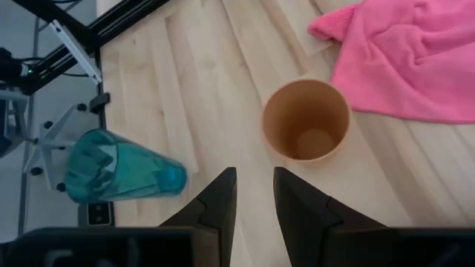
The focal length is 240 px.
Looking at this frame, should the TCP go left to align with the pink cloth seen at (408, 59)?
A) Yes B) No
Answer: B
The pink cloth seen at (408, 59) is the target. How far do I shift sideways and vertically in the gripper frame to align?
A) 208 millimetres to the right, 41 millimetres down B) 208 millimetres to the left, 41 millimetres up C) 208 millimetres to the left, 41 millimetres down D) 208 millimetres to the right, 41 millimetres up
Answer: D
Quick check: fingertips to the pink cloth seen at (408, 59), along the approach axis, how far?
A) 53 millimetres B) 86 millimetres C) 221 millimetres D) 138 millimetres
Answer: C
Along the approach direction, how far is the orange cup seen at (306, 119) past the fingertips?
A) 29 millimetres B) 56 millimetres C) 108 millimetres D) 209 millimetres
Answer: D
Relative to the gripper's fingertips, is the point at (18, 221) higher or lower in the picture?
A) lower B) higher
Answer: A
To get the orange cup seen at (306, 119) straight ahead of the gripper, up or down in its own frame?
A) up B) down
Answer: B
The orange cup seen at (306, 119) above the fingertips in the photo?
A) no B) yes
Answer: B
